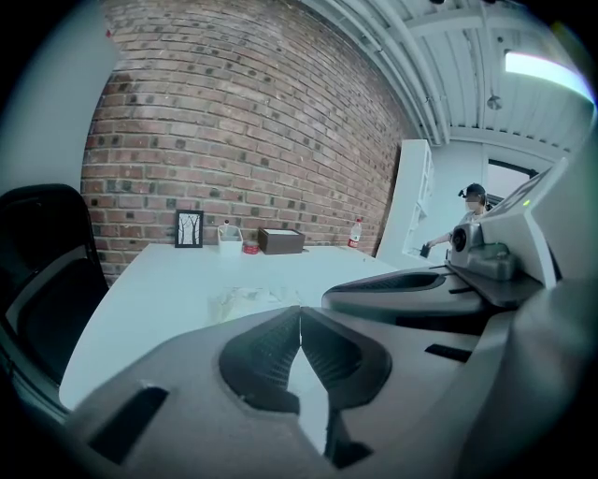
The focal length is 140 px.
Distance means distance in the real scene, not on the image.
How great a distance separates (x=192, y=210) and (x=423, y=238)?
249.6 centimetres

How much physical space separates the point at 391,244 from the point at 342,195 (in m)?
0.78

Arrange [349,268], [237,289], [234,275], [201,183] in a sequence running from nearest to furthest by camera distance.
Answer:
[237,289]
[234,275]
[201,183]
[349,268]

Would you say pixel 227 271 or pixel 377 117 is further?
pixel 377 117

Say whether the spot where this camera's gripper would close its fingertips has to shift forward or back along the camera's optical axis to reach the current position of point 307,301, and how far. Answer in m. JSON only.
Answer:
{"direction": "forward", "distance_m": 0.254}

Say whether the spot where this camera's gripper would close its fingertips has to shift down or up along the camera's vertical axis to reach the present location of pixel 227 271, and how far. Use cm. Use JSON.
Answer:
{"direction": "down", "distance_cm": 5.4}

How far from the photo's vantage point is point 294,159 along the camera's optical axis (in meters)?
0.66

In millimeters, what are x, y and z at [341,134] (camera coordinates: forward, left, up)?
(755, -263, 654)

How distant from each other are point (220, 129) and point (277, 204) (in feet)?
1.38

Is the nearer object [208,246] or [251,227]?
[208,246]

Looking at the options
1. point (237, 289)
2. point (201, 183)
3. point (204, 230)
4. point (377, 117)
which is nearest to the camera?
point (237, 289)

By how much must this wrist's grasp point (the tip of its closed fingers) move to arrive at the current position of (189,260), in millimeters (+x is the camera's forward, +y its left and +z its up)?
(291, 380, -24)

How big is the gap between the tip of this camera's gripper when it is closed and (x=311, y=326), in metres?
0.02

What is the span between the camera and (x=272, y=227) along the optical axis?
2.337ft

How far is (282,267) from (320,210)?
0.47 metres

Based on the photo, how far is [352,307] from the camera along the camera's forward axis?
3.25 inches

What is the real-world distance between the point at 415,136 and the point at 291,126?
83.19 inches

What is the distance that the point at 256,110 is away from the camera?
0.48m

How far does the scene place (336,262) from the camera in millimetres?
685

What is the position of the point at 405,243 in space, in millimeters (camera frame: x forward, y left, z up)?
(1155, -996, -57)

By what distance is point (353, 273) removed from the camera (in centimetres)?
59.3

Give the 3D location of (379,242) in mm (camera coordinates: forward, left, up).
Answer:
(1488, -915, -58)

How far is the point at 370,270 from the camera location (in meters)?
0.66

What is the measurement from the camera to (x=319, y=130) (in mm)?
669

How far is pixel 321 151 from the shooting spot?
0.72 m

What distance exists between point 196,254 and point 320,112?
0.93 metres

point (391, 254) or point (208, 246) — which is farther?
point (391, 254)
